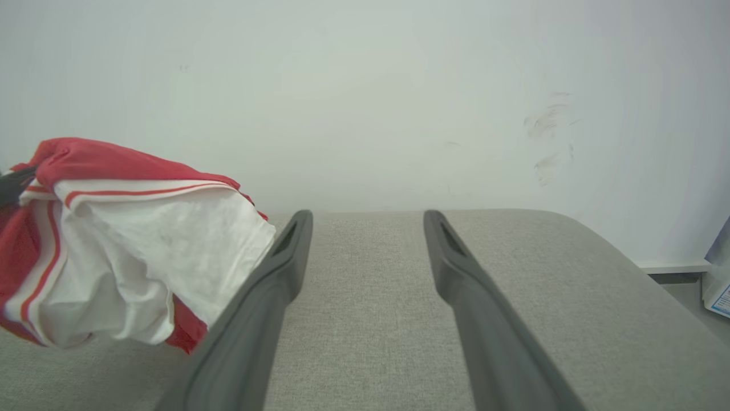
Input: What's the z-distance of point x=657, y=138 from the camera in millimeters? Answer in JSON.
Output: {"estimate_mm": 581}
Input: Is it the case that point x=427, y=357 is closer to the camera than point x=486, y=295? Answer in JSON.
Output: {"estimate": false}
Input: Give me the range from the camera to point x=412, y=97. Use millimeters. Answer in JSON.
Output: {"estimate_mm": 568}
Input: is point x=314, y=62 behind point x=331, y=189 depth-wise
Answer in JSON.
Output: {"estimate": false}
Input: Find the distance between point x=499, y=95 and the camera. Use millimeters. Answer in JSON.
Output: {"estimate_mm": 559}
